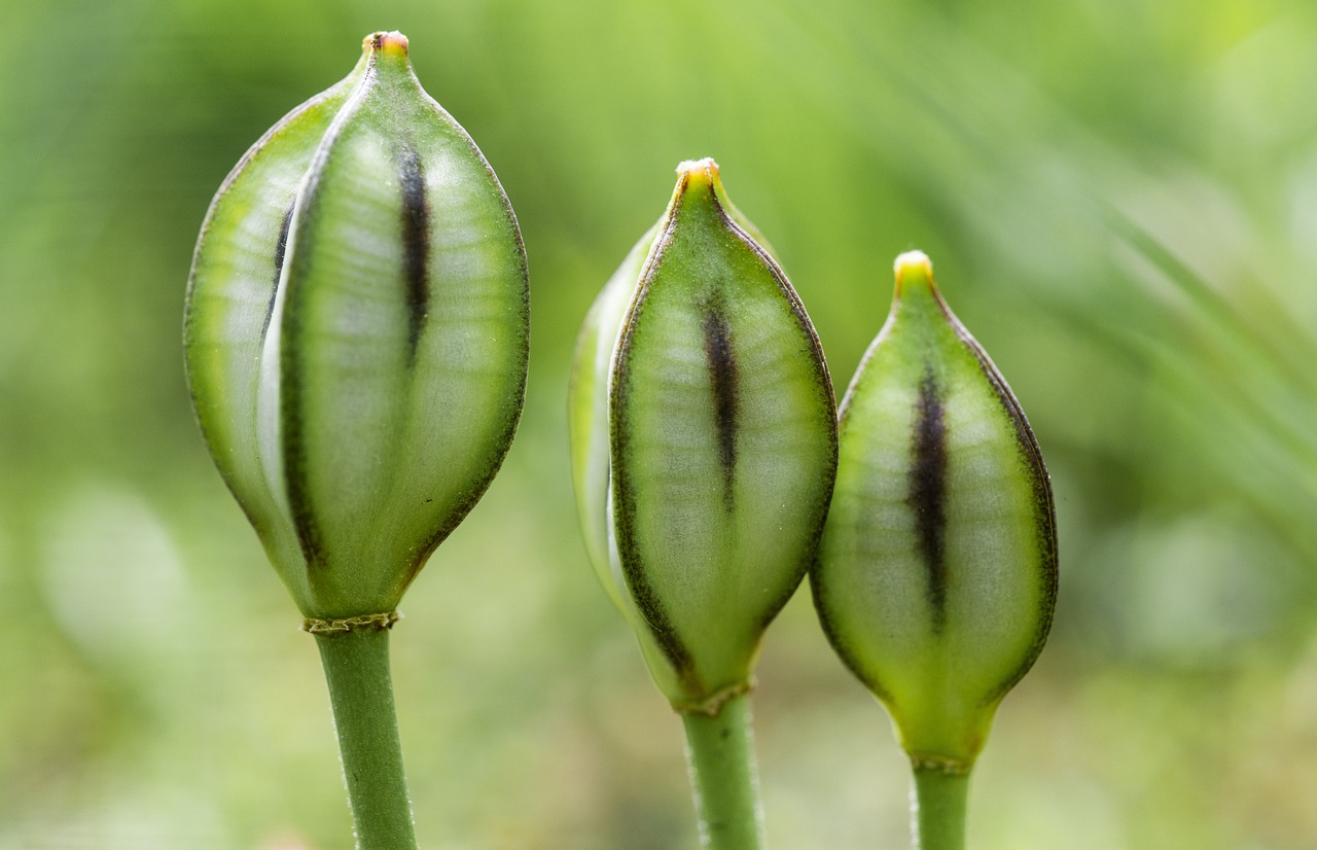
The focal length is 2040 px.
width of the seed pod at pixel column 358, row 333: 19 mm
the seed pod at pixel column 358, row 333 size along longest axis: 32 mm
